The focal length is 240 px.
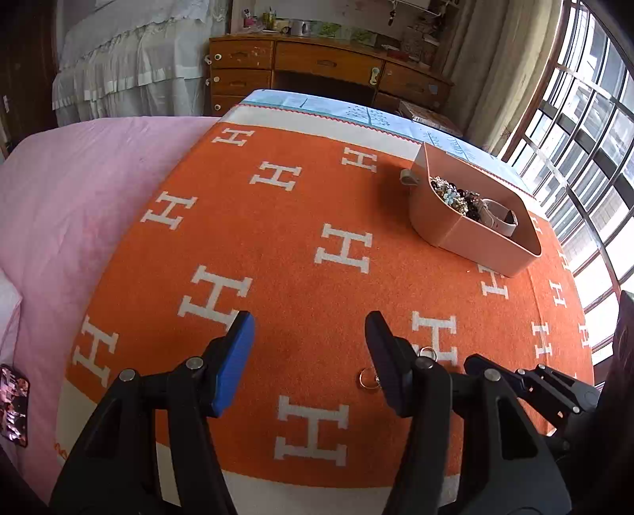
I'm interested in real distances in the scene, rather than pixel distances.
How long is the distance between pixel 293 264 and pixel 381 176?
17.1 centimetres

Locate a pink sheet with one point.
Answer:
(79, 197)

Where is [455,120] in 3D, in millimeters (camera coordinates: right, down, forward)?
(651, -581, 848)

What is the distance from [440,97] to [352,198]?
108.1 centimetres

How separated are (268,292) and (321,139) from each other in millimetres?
238

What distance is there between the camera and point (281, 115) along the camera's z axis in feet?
1.154

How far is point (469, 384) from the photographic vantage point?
0.212 feet

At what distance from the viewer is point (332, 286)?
187mm

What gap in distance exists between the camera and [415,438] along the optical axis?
4.4 cm

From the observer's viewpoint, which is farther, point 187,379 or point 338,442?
point 338,442

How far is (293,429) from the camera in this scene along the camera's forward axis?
123mm

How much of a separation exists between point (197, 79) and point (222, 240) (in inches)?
50.90

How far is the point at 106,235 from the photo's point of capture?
1.071ft

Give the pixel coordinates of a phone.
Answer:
[14,403]

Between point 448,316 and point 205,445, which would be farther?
point 448,316

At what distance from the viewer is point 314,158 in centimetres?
28.7

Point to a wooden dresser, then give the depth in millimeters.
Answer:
(317, 67), 887 millimeters

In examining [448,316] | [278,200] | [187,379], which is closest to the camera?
[187,379]

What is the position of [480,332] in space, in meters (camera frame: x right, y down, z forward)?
(0.156, 0.078, 0.175)

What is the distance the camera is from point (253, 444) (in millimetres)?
112
